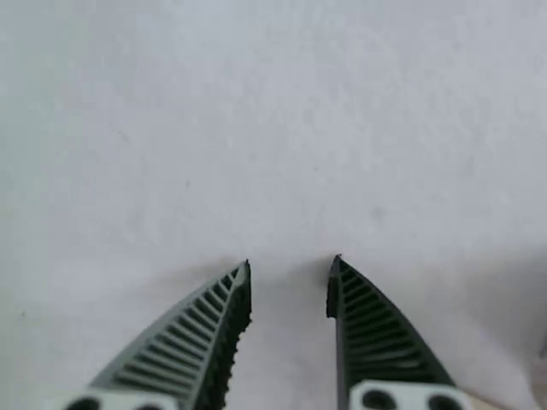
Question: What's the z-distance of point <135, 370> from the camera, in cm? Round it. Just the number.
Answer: 8

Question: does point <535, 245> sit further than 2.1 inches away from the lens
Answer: yes

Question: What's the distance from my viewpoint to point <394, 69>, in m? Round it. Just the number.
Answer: 0.11

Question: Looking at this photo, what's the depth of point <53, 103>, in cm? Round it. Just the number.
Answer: 12

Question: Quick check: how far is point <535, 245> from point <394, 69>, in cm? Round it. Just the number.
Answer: 7

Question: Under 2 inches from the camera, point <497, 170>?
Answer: no

